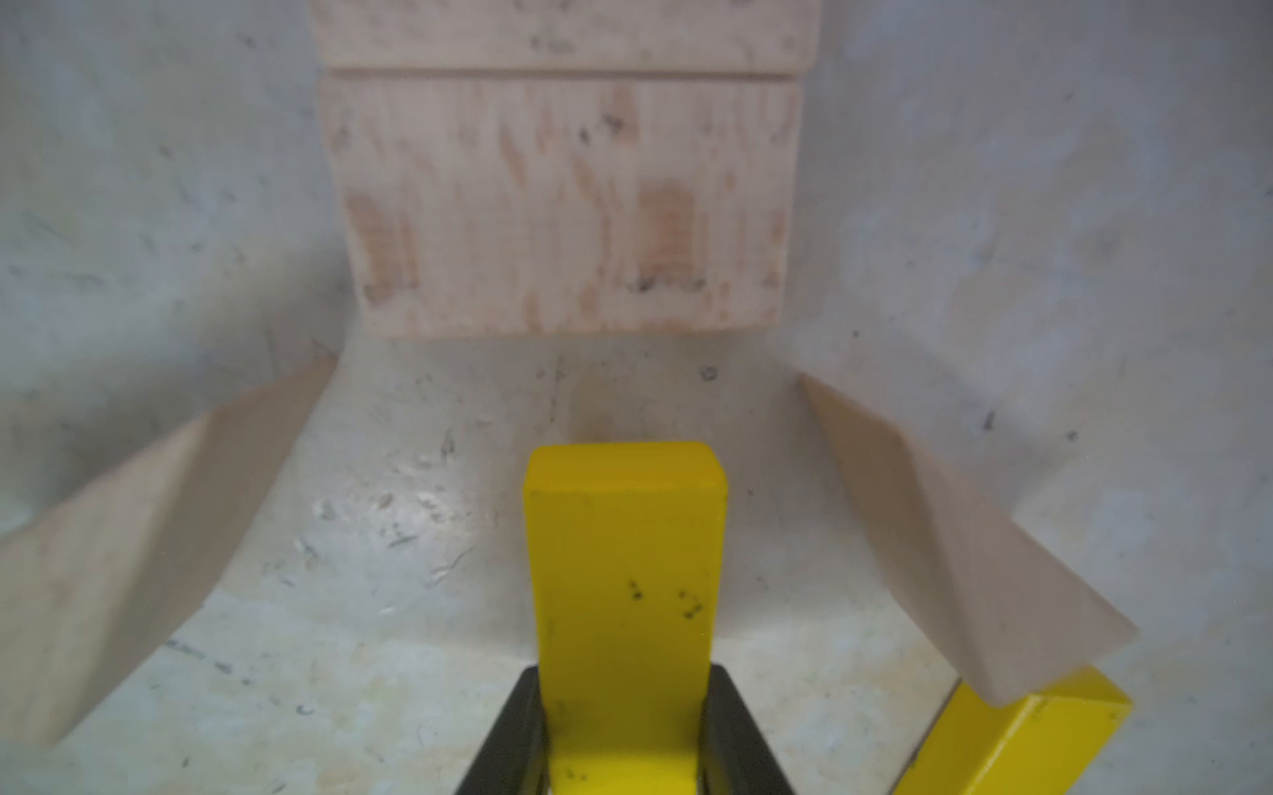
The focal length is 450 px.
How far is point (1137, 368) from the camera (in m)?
0.089
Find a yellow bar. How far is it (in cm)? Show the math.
Position in the image: (599, 655)
Endpoints: (536, 618), (713, 618)
Span in pixels = 713 − 536 = 177 px
Actual span ≈ 2.8 cm
Distance = focal length × actual span / span in pixels = 450 × 2.8 / 177 = 7.1 cm
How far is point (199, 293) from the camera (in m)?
0.070
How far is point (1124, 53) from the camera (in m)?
0.069
